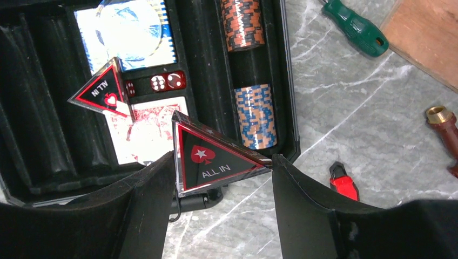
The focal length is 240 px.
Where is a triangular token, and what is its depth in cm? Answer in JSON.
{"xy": [100, 96], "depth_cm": 24.5}
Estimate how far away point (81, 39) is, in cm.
23.9
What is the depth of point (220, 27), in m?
0.244
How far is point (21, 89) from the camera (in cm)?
25.9
